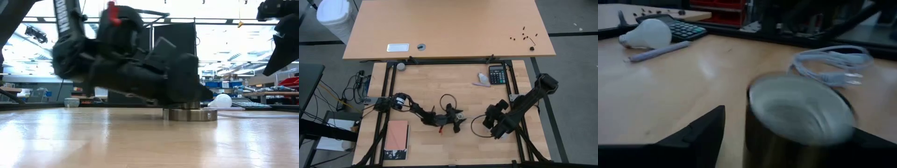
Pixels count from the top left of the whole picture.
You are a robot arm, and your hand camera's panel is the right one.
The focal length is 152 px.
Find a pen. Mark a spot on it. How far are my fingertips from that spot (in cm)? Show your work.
Where the fingertips would meet: pixel (762, 111), depth ≈ 11.0 cm
Pen: pixel (656, 52), depth ≈ 29.7 cm
Forward = object depth - fingertip depth = 29.7 - 11.0 = 18.7 cm
Right of the fingertips ≈ -19.3 cm
Down from the fingertips ≈ -8.5 cm
Straight-line distance = sqrt(forward^2 + right^2 + down^2) = sqrt(18.7^2 + (-19.3)^2 + (-8.5)^2) = 28.2 cm
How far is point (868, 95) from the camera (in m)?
0.221
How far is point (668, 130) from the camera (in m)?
0.143
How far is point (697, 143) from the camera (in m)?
0.061
